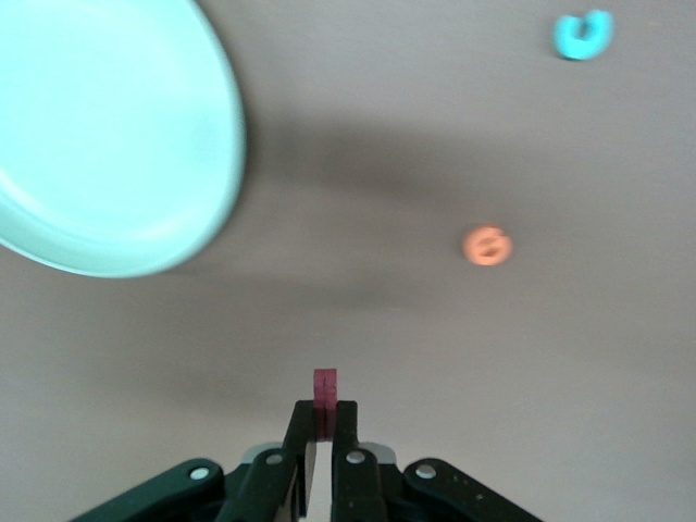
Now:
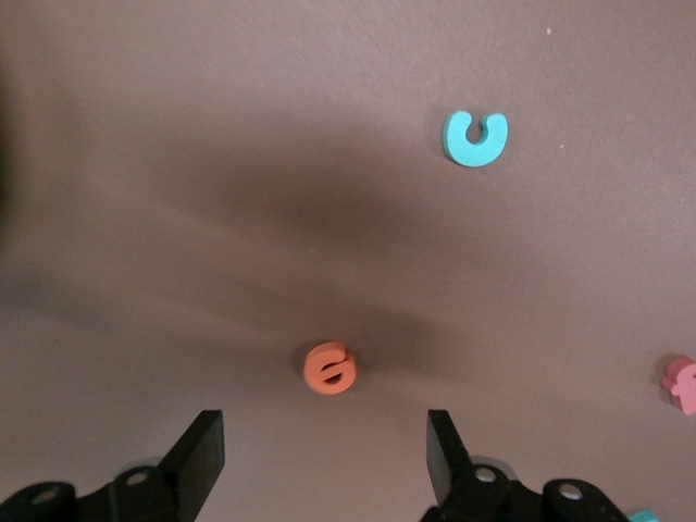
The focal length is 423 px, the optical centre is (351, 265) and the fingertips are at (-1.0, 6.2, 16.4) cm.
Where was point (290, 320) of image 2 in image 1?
[451, 212]
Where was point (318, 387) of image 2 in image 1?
[480, 261]
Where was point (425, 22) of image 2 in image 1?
out of view
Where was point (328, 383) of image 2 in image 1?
[488, 257]
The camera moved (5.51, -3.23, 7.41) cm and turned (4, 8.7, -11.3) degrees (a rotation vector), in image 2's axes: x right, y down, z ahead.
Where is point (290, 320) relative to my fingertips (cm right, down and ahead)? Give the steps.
Same point in image 1: (451, 212)
Lens distortion: small
Without the rotation = (451, 212) rotated by (-4, -8.7, 11.3) degrees = (390, 256)
Disparity in x = 390 - 290 = 100 px
Pixels from centre = 390 - 351 = 39 px
Depth = (focal length · move right - pixels from centre · move ahead) / disparity = (423 · 5.51 - 39 · 7.41) / 100 = (2330.73 - 288.99) / 100 = 2041.74 / 100 = 20.4 cm
Right of the camera = (x - centre x) · depth / focal length = (290 - 351) · 20.4 / 423 = -2.9 cm
Down from the camera = (y - centre y) · depth / focal length = (320 - 265) · 20.4 / 423 = 2.7 cm
Offset = (right, down, depth) - fingertips = (-2.9, 2.7, 20.4) - (-1.0, 6.2, 16.4) = (-1.9, -3.5, 4.0) cm
Is that point where the fingertips would close? no
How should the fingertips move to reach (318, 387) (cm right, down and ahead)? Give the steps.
Same point in image 1: (480, 261)
Lens distortion: small
Without the rotation = (480, 261) rotated by (-4, -8.7, 11.3) degrees = (409, 308)
Disparity in x = 409 - 318 = 91 px
Pixels from centre = 409 - 351 = 58 px
Depth = (focal length · move right - pixels from centre · move ahead) / disparity = (423 · 5.51 - 58 · 7.41) / 91 = (2330.73 - 429.78) / 91 = 1900.95 / 91 = 20.9 cm
Right of the camera = (x - centre x) · depth / focal length = (318 - 351) · 20.9 / 423 = -1.6 cm
Down from the camera = (y - centre y) · depth / focal length = (387 - 265) · 20.9 / 423 = 6.0 cm
Offset = (right, down, depth) - fingertips = (-1.6, 6.0, 20.9) - (-1.0, 6.2, 16.4) = (-0.6, -0.2, 4.5) cm
Is that point where the fingertips would close? no
